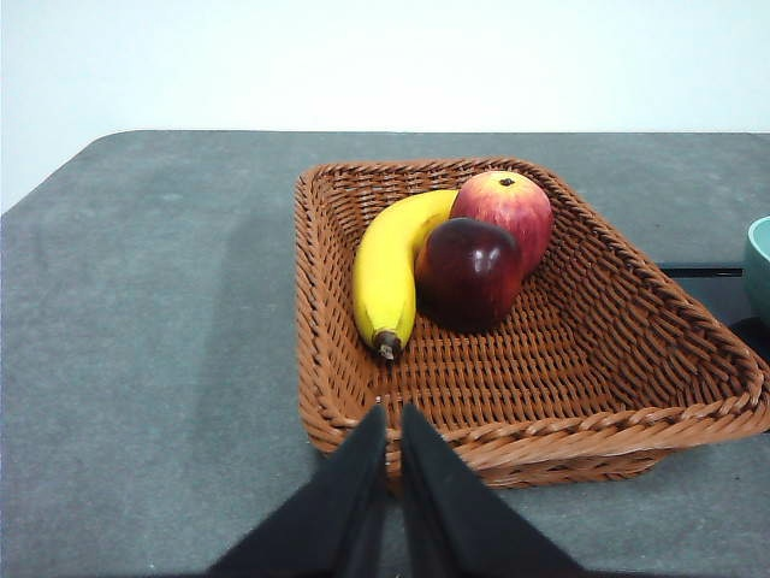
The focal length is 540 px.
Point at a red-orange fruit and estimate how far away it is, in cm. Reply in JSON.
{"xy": [511, 206], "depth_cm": 34.1}
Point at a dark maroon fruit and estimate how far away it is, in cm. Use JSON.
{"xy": [469, 267], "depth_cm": 30.1}
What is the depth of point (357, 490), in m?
0.085
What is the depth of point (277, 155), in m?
0.624
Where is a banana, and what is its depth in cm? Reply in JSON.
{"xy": [391, 272], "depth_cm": 31.2}
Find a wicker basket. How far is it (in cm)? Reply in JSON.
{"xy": [361, 385], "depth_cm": 27.0}
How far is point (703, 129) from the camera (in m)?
0.755
